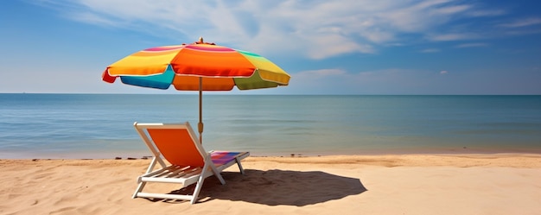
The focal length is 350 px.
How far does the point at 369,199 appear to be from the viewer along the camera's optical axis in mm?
4180

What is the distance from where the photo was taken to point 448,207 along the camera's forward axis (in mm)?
3809

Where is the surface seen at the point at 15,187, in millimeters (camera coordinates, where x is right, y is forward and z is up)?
(-3601, 4914, -1133)

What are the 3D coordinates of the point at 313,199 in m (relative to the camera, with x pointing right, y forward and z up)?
(0.52, 4.24, -1.12)

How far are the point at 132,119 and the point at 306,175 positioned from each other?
2107 centimetres

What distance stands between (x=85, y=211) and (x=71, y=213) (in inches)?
5.7

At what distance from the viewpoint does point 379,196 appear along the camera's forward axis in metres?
4.29

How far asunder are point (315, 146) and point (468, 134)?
802 cm

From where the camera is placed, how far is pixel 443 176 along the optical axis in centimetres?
538

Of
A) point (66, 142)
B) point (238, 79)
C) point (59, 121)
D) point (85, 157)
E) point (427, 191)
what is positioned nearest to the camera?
point (427, 191)

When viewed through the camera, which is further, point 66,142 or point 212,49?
point 66,142

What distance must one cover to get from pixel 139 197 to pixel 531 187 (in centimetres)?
518

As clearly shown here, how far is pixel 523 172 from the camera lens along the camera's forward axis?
572cm

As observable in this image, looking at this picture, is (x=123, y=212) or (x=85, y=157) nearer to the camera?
(x=123, y=212)

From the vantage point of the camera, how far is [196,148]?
439 centimetres

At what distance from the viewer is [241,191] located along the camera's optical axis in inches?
186

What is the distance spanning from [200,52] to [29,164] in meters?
5.28

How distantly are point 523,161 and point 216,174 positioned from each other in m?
6.87

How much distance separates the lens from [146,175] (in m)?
4.33

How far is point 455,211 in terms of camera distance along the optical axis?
3.69 meters

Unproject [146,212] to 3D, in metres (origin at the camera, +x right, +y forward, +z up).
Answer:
(-1.34, 3.76, -1.14)

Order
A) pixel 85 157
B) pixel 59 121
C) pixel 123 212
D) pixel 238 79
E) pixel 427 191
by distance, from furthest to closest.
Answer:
pixel 59 121, pixel 85 157, pixel 238 79, pixel 427 191, pixel 123 212

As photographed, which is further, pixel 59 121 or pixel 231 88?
pixel 59 121
